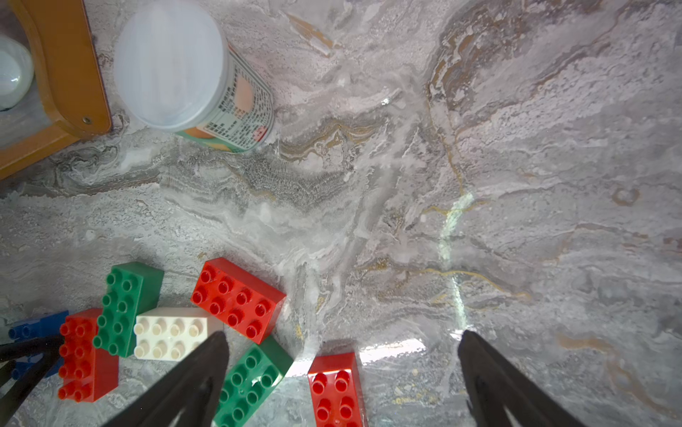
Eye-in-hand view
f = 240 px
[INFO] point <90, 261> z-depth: 22.3 centimeters
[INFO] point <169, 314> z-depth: 19.1 centimeters
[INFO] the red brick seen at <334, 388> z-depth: 16.3 centimeters
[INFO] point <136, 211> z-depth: 21.6 centimeters
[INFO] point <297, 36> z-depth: 19.4 centimeters
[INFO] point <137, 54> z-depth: 13.2 centimeters
